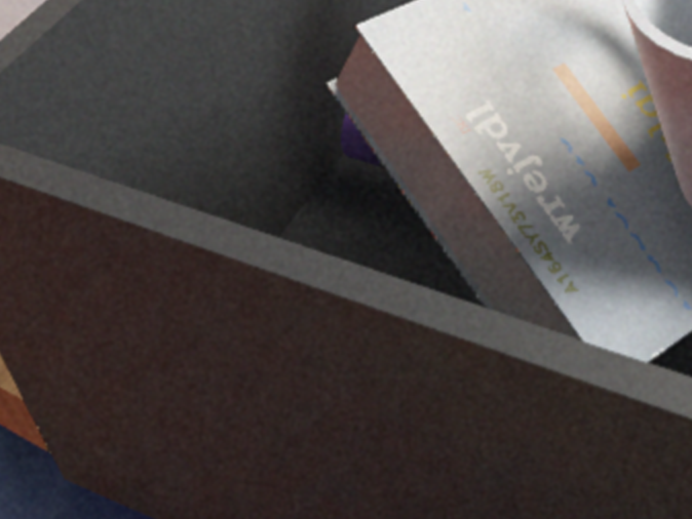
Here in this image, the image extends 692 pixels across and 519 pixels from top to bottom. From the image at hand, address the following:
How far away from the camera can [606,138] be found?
379 mm

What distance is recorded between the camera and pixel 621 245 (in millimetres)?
363

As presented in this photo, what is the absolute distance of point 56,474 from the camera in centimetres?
47.1

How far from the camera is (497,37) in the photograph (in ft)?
1.255

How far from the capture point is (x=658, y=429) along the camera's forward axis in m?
0.262

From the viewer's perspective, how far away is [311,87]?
52.4 cm

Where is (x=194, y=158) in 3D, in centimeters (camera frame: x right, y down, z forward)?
(-5.6, -3.7, 46.1)

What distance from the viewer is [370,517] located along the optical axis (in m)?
0.363

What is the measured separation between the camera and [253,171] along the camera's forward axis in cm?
50.3

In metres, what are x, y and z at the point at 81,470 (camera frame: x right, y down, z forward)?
(-0.095, 0.077, 0.454)

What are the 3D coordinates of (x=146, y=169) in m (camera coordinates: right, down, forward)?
(-0.069, -0.032, 0.437)

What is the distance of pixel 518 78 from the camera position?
0.378 metres
